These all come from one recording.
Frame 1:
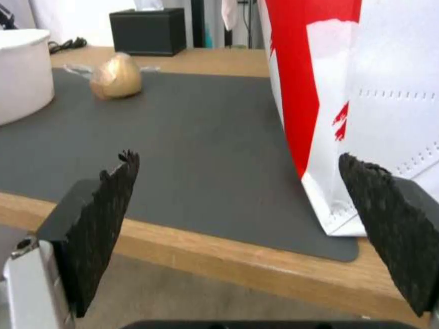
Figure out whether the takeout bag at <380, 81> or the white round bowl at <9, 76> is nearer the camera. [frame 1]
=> The takeout bag
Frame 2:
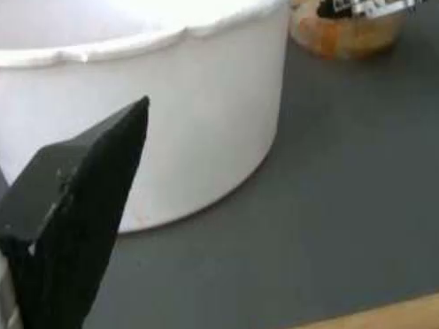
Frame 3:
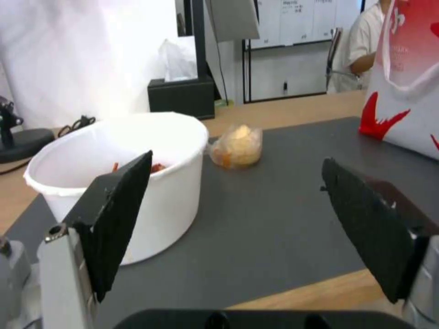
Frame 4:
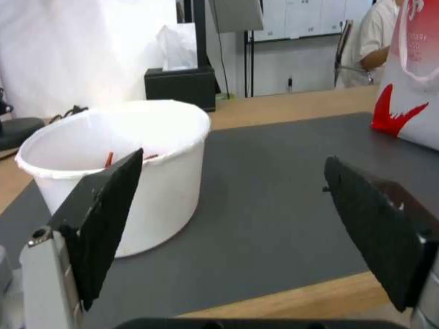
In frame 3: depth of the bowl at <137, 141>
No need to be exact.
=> 41 cm
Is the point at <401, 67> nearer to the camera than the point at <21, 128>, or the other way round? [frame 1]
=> The point at <401, 67>
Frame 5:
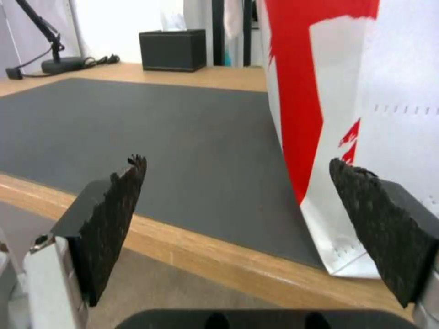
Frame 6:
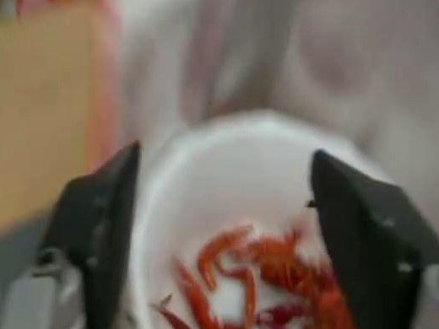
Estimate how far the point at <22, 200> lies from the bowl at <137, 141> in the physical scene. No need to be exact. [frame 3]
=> 22 cm
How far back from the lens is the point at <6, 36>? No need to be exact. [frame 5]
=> 106 cm
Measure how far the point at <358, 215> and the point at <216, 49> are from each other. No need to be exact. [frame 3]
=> 308 cm
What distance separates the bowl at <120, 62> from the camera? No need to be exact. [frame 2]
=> 20 cm
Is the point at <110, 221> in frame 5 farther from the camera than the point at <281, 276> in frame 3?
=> No
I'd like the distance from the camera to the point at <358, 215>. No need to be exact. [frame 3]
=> 10 cm
